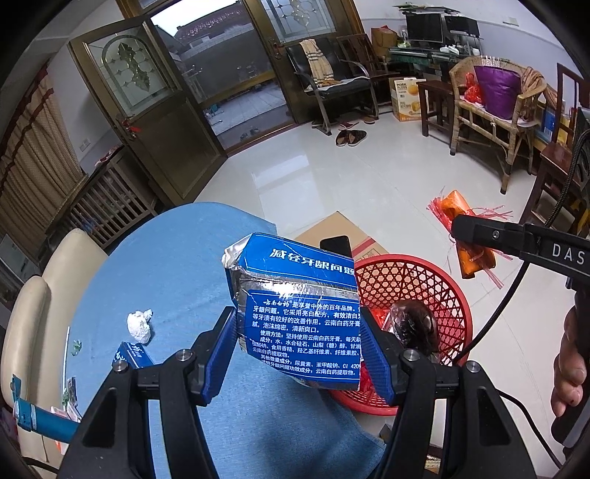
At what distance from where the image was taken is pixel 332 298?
0.112 meters

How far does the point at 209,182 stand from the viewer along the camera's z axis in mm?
2211

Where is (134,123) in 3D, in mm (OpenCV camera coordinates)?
(-1332, -1075, 1302)

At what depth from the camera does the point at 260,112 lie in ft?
8.113

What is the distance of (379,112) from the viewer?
6.867 feet

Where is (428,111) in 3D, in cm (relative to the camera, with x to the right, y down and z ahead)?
(124.4, -131.9, 154.6)

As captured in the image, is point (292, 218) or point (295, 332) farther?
point (292, 218)

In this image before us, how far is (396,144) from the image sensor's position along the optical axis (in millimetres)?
1622

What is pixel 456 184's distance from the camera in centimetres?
116.7

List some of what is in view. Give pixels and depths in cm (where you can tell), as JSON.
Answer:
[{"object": "crumpled white tissue", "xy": [139, 325], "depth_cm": 33.0}, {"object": "red mesh basket", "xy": [423, 287]}, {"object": "blue tablecloth", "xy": [177, 265], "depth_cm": 45.7}, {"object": "small blue box", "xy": [133, 353], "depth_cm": 29.9}, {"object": "crumpled blue toothpaste box", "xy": [295, 313], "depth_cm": 11.0}]

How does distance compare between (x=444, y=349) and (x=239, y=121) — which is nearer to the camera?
(x=444, y=349)

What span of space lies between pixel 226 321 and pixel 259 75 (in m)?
2.858

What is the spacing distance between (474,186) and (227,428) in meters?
1.671

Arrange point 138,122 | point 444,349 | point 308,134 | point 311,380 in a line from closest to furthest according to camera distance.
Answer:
point 311,380 < point 444,349 < point 138,122 < point 308,134

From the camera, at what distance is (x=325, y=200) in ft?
4.698

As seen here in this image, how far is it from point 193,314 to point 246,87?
2694 millimetres

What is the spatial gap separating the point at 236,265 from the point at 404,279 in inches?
13.63

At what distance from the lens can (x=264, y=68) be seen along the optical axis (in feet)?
6.533
